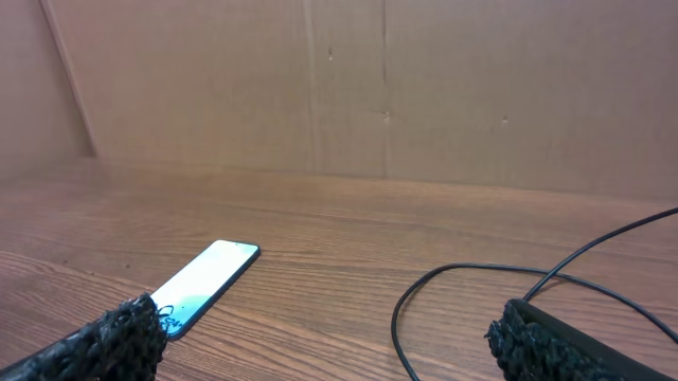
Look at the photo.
Q: Where's the phone seen at (186, 295) relative to the claw, left or right?
A: With respect to the fingers, the phone seen at (186, 295) is located on the left.
Q: Advance the TCP 45 cm along its approach direction: would it remain short of the phone seen at (186, 295)?
A: No
